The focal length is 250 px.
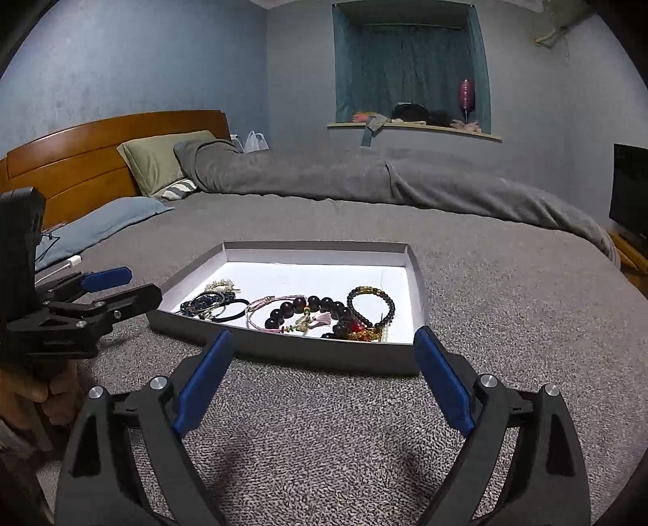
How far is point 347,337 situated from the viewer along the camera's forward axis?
20.9 cm

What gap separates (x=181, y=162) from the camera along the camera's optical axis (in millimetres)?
1099

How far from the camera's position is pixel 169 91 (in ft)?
3.850

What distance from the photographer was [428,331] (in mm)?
102

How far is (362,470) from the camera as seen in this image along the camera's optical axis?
107 millimetres

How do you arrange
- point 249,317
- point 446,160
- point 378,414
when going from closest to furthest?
point 378,414, point 249,317, point 446,160

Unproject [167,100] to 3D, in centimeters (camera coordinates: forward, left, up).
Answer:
(118.4, 105.4, 112.7)

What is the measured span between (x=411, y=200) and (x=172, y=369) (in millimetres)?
667

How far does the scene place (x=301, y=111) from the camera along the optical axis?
84.22 inches

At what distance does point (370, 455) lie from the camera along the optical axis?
0.116m

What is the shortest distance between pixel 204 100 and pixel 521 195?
2072 mm

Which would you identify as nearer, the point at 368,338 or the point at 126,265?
the point at 368,338

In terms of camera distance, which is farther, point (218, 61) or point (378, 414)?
point (218, 61)

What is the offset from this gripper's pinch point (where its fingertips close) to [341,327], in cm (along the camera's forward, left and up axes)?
(8.7, -1.7, -1.9)

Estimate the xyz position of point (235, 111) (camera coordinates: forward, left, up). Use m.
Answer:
(1.799, 0.759, 1.354)

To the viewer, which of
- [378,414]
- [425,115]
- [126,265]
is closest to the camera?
[378,414]

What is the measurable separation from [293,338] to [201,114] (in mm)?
1921

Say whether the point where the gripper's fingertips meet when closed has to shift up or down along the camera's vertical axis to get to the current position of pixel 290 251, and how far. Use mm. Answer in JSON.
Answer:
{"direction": "up", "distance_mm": 56}

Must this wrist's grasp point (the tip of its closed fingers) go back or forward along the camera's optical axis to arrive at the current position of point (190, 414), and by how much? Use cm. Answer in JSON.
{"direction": "back", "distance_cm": 6.7}

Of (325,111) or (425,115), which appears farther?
(325,111)

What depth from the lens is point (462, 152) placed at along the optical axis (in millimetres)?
1779

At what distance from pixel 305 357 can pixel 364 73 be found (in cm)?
287.5

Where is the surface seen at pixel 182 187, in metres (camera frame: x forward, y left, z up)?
(1.047, 0.684, 0.382)

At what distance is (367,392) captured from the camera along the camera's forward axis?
0.540 ft

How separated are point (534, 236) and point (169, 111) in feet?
6.364

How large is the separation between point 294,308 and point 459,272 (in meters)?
0.233

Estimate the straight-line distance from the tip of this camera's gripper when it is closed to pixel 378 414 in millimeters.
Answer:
77
